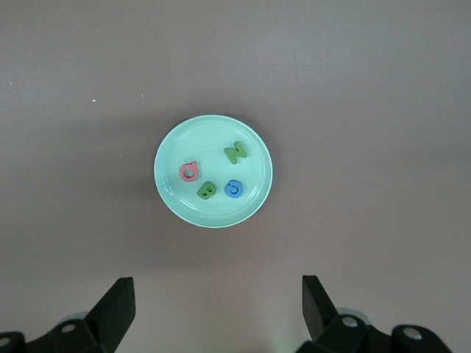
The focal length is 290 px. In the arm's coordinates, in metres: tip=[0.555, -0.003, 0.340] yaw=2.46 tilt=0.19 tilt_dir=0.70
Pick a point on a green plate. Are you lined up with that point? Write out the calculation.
Green plate: pixel (200, 139)
Going straight down, the gripper lands at: (235, 154)
Gap right in the image ≈ -0.058 m
Gap up in the image ≈ 0.025 m
Image right, in the arm's axes = (cos(yaw), sin(yaw)) = (cos(2.46), sin(2.46)) = (-0.777, 0.630)
Image up, in the arm's axes = (-sin(yaw), cos(yaw)) = (-0.630, -0.777)
Move = gap right · image right + gap up · image up = -0.058 · (-0.777, 0.630) + 0.025 · (-0.630, -0.777) = (0.029, -0.056) m
Goal = tip + move = (0.555, -0.003) + (0.029, -0.056) = (0.584, -0.059) m
Length of the move = √(0.029² + (-0.056)²) = 0.063 m
Lined up (within 0.02 m)? 0.063 ≥ 0.02, so no
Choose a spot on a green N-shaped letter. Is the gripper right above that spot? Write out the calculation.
Green N-shaped letter: pixel (239, 152)
Going straight down, the gripper lands at: (235, 154)
Gap right in the image ≈ 0.007 m
Gap up in the image ≈ 0.003 m
Image right, in the arm's axes = (cos(yaw), sin(yaw)) = (cos(2.46), sin(2.46)) = (-0.777, 0.630)
Image up, in the arm's axes = (-sin(yaw), cos(yaw)) = (-0.630, -0.777)
Move = gap right · image right + gap up · image up = 0.007 · (-0.777, 0.630) + 0.003 · (-0.630, -0.777) = (-0.007, 0.002) m
Goal = tip + move = (0.555, -0.003) + (-0.007, 0.002) = (0.548, -0.001) m
Length of the move = √((-0.007)² + 0.002²) = 0.007 m
Lined up (within 0.02 m)? 0.007 < 0.02, so yes
